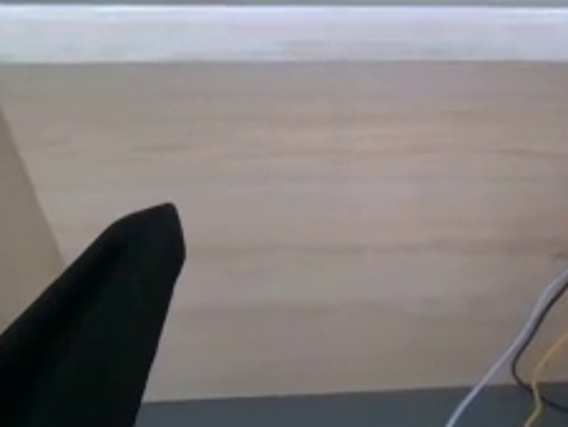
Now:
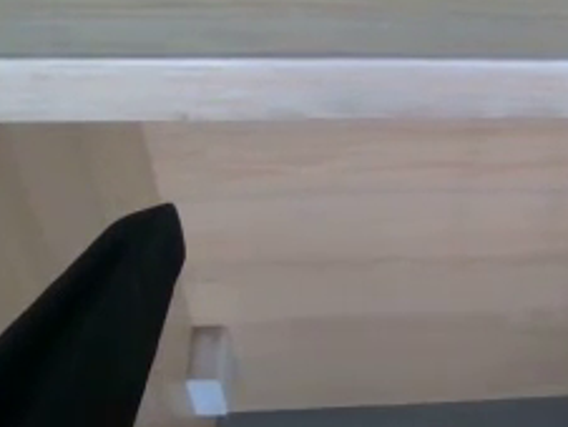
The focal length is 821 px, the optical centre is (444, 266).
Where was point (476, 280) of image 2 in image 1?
[360, 267]
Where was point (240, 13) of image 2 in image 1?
out of view
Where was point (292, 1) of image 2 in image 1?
out of view
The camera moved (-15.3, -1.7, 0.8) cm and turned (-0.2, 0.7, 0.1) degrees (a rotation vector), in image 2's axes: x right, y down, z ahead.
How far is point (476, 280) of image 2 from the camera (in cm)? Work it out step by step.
In image 1: (360, 267)
Lens distortion: small
Corrected for the turn = (360, 267) rotated by (0.2, -0.7, -0.1) degrees = (350, 264)
Shift in x = 350 - 476 = -126 px
Pixels from centre = 350 - 444 = -94 px
Depth = (focal length * move right - pixels from centre * move ahead) / shift = (821 * (-15.3) - (-94) * 0.8) / (-126) = (-12561.3 - (-75.2)) / (-126) = -12486.1 / (-126) = 99.1 cm
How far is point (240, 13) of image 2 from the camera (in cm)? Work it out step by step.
In image 1: out of view, so can't triangulate
Estimated depth ≈ 21.5 cm
